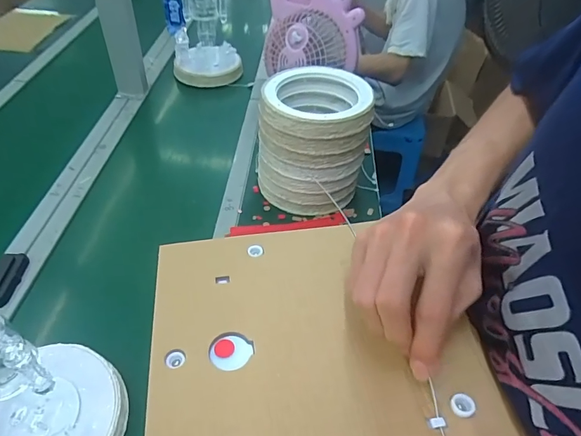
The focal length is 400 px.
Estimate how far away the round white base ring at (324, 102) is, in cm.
73.4
